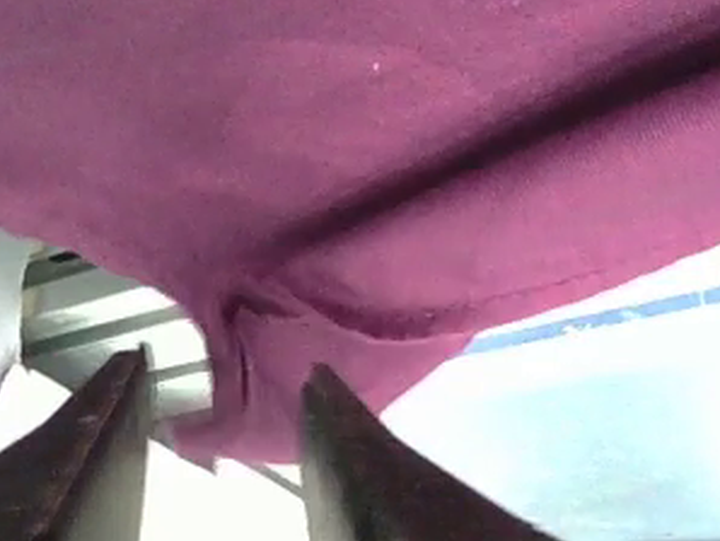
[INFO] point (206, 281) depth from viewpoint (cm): 18.3
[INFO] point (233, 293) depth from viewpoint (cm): 18.6
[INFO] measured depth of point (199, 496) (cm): 28.5
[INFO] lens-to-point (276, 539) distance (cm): 32.9
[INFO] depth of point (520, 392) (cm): 27.9
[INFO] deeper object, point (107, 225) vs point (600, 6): point (107, 225)
